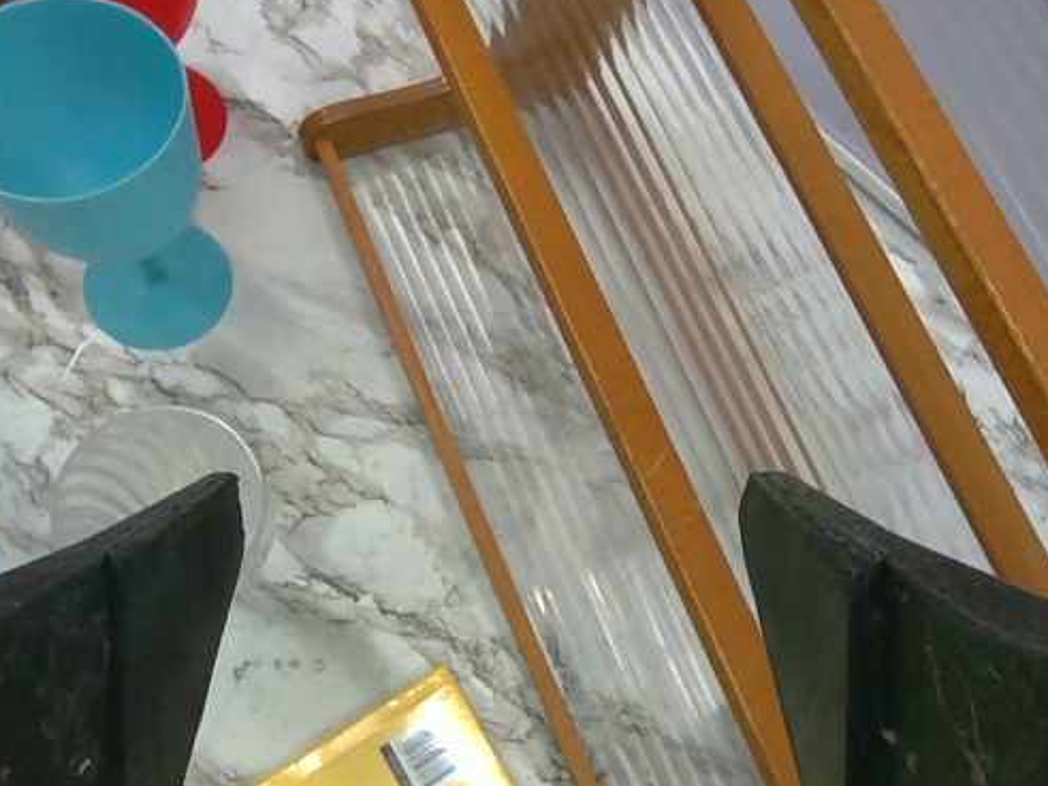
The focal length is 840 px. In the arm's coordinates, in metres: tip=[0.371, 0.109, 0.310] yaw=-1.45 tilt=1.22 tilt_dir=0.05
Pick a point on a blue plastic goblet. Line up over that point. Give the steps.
Blue plastic goblet: pixel (60, 92)
Spot straight below the gripper: (390, 610)
Offset right in the image ~ -0.144 m
Offset up in the image ~ 0.182 m
Image right, in the arm's axes = (cos(yaw), sin(yaw)) = (cos(-1.45), sin(-1.45)) = (0.121, -0.993)
Image up, in the arm's axes = (-sin(yaw), cos(yaw)) = (0.993, 0.121)
Move = offset right * image right + offset up * image up = -0.144 * (0.121, -0.993) + 0.182 * (0.993, 0.121) = (0.163, 0.165) m
New position = tip + move = (0.371, 0.109) + (0.163, 0.165) = (0.534, 0.274) m
Length of the move = sqrt(0.163**2 + 0.165**2) = 0.232 m
Lined up already (within 0.02 m)? 0.232 >= 0.02, so no
